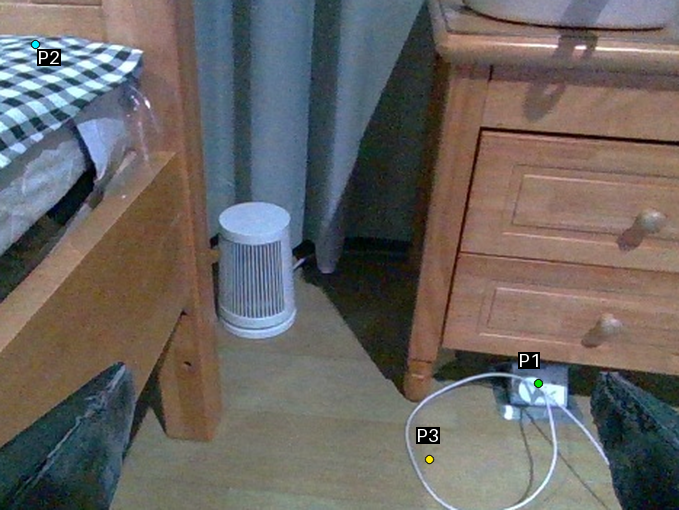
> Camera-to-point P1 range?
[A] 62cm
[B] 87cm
B
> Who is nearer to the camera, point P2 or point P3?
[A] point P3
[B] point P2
B
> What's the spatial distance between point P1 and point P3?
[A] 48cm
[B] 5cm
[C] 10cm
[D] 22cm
D
